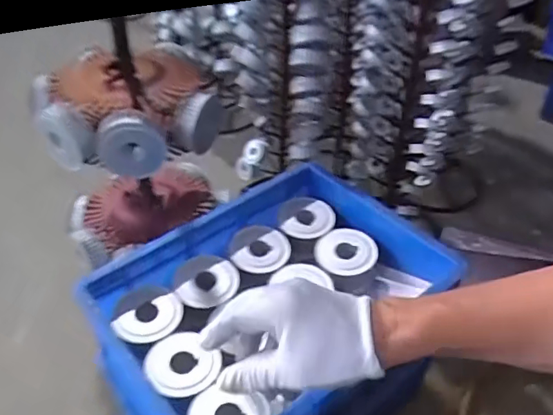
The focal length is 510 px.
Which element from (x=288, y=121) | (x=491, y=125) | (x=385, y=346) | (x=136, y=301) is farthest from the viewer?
(x=491, y=125)

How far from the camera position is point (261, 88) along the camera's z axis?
909mm

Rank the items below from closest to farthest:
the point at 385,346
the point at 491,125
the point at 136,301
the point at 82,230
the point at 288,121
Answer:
the point at 385,346 < the point at 136,301 < the point at 82,230 < the point at 288,121 < the point at 491,125

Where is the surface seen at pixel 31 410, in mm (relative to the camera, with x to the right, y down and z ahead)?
(-360, 299, 756)

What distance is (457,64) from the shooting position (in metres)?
0.842

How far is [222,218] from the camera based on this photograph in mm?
716

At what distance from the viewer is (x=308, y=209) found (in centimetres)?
76.9

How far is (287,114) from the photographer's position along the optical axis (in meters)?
0.960

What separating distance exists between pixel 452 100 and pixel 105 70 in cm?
57.3

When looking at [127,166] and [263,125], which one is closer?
[127,166]

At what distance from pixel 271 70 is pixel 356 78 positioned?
310mm

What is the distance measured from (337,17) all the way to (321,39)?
0.142m

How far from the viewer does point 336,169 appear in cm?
128.0

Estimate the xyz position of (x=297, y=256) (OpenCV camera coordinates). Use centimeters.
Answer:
(3.1, 7.2, 75.4)

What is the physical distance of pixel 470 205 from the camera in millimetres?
1173

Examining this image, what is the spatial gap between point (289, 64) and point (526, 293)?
574 millimetres

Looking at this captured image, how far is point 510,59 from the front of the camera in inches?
39.69

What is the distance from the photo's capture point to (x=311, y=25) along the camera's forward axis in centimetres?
77.4

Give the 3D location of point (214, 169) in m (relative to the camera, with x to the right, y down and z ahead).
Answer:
(-0.151, -0.093, 1.251)

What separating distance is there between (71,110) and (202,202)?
33.8 cm

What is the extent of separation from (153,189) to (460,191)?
0.686 metres

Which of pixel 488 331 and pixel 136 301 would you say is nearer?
pixel 488 331

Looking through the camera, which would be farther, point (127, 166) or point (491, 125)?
point (491, 125)
